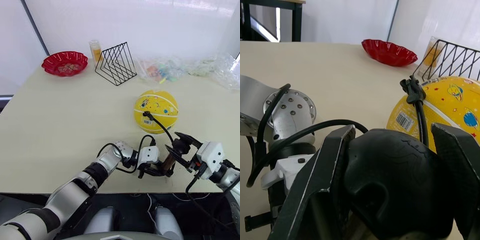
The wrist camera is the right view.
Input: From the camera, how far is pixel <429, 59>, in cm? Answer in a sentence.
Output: Pixel <429, 59> is at a depth of 74.7 cm.
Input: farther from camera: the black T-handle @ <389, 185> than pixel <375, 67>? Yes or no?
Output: No
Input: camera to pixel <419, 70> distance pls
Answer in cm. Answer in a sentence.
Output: The camera is separated from pixel <419, 70> by 79.4 cm.
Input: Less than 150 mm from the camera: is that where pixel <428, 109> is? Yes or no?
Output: No
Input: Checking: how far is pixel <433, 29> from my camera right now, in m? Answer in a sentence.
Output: In camera coordinates, pixel <433, 29> has a depth of 0.939 m.
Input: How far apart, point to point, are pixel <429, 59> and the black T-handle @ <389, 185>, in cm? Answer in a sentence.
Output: As the crow flies, pixel <429, 59> to the black T-handle @ <389, 185> is 77.6 cm.
